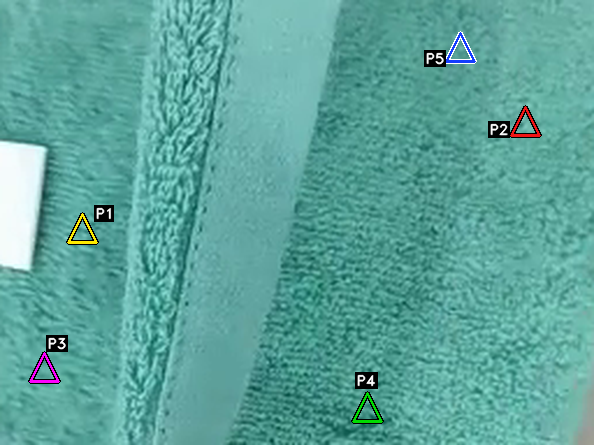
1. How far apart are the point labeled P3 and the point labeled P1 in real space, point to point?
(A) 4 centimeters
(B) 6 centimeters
(A) 4 centimeters
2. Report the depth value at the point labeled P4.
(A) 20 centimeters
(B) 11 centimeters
(A) 20 centimeters
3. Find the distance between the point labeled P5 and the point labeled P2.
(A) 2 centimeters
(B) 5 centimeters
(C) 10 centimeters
(A) 2 centimeters
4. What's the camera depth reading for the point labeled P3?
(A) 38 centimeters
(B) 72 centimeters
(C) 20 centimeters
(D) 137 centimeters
(C) 20 centimeters
